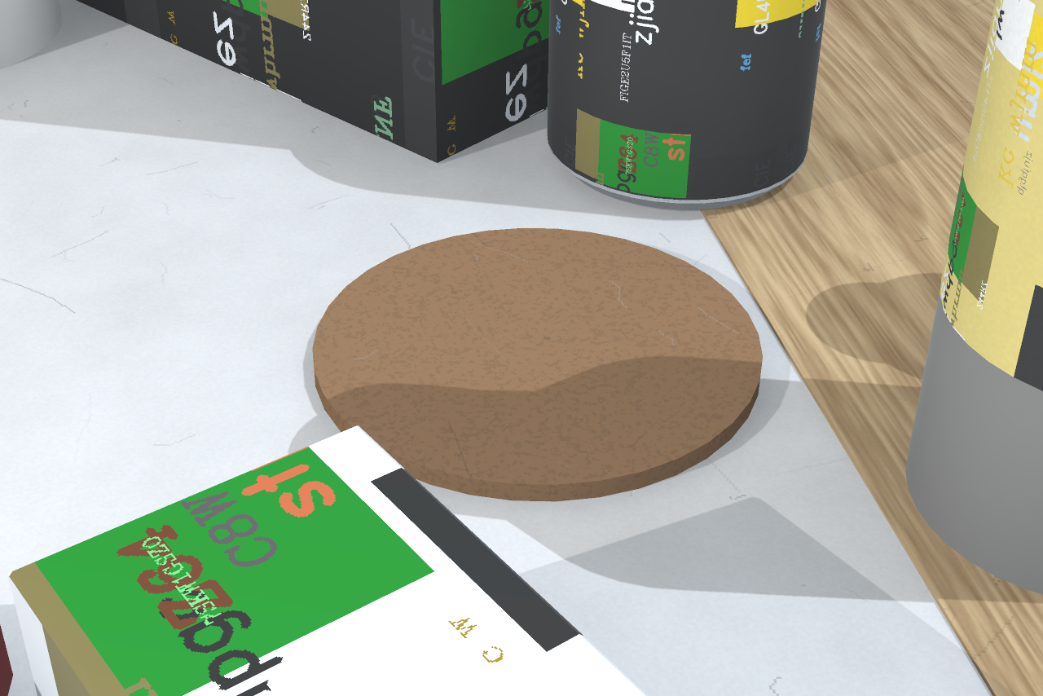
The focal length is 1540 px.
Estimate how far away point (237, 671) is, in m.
0.191
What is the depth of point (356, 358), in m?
0.314
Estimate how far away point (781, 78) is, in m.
0.354
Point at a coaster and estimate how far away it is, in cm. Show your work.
Pixel: (539, 363)
Opposite edges: (314, 364), (761, 364)
Apparent size = 761 - 314 = 447 px
True size ≈ 9.1 cm
Distance = focal length × true size / apparent size = 1540 × 9.1 / 447 = 31.4 cm
